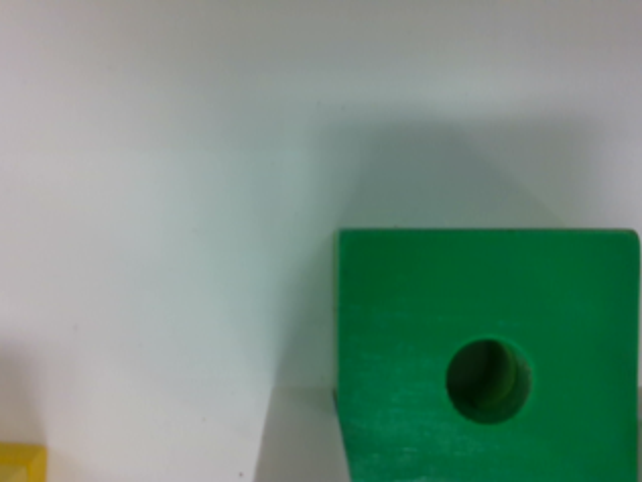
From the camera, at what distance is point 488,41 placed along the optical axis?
0.487 feet

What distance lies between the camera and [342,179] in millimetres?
148

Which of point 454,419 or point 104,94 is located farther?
point 104,94

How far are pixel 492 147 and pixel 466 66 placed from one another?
0.80 inches

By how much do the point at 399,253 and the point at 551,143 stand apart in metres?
0.06

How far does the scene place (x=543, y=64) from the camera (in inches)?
5.87

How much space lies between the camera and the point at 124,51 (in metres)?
0.15

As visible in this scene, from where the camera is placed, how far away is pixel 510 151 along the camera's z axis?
0.15 m

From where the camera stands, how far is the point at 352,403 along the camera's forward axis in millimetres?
122

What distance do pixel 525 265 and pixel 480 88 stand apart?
49mm

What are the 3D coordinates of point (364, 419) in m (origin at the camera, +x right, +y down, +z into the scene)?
(0.009, 0.035, 0.122)

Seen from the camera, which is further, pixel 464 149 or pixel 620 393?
pixel 464 149

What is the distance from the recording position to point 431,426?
0.403 ft

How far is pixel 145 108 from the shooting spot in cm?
14.6

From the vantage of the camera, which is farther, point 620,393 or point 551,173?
point 551,173

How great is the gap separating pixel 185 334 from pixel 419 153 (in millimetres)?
70

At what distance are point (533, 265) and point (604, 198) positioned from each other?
0.136 ft

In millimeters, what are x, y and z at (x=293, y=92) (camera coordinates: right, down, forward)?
(-6, -35, 147)

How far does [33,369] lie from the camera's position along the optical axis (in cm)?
14.7

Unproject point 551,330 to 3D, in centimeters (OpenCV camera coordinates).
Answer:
(4.5, 1.8, 12.3)

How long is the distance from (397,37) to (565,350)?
8.0 cm
